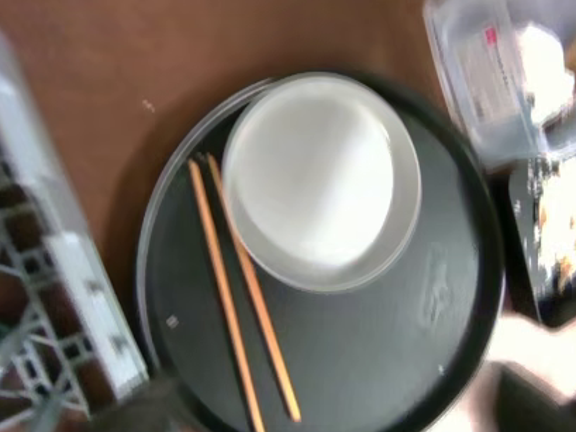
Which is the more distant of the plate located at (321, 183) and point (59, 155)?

The plate located at (321, 183)

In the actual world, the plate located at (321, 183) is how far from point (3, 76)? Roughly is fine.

Around 24cm

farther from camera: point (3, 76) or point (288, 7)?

Point (288, 7)

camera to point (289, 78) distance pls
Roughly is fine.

Around 40cm

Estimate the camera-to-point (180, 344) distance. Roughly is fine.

Around 38cm

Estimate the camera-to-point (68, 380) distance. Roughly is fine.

Around 34cm

